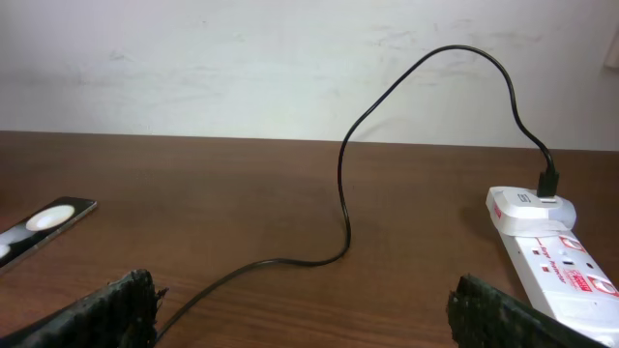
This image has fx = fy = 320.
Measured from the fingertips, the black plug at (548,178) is 0.32 m away.
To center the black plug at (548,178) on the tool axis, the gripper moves 0.24 m right and 0.06 m down.
